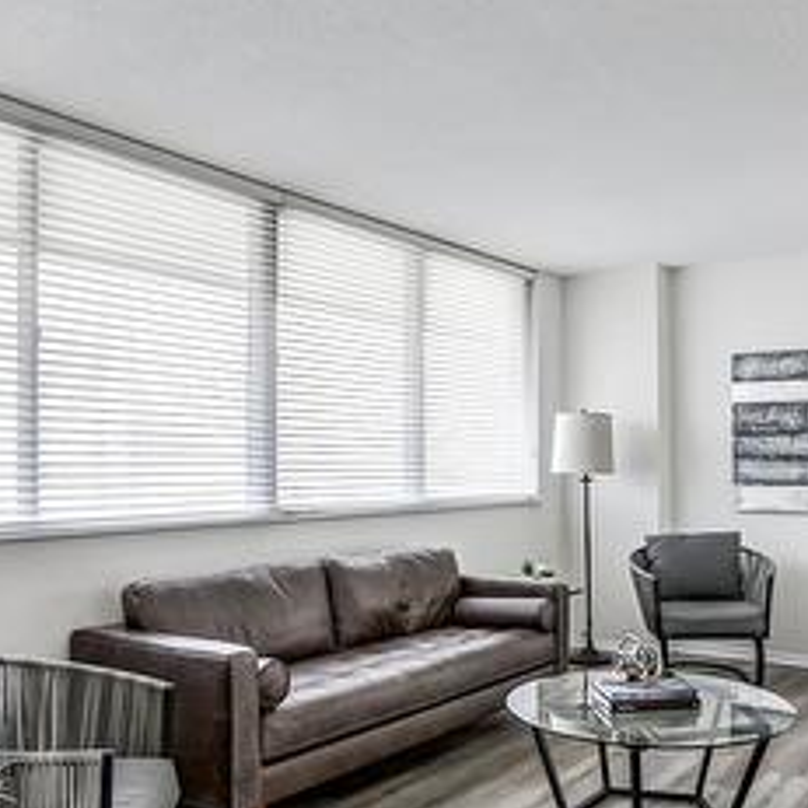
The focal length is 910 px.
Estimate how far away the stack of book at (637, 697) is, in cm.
295.3
